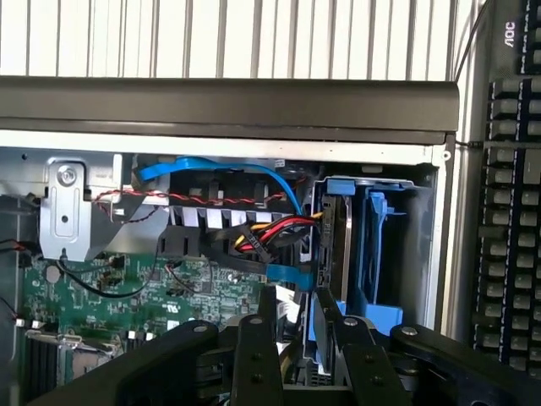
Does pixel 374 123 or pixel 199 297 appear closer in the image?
pixel 374 123

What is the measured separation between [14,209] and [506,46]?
47.7 centimetres

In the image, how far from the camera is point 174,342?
3.60 inches

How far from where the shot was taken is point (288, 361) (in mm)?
272

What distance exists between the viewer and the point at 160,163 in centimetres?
21.4

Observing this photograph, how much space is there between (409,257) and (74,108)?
24.1 centimetres

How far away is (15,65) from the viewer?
404mm

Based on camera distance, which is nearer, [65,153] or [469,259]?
[65,153]

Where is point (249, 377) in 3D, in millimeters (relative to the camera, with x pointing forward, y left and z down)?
(75, 5, 39)

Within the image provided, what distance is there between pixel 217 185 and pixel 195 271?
5.50 inches

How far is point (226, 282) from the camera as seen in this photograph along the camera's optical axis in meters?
0.36

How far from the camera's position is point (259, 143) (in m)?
0.19

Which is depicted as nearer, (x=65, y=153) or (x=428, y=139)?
(x=428, y=139)

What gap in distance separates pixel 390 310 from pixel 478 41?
0.30 metres

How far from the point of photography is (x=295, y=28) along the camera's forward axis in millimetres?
367

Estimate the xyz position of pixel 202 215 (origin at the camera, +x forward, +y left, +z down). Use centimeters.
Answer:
(27.7, 5.6, 0.7)

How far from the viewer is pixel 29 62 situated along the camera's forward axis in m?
0.40
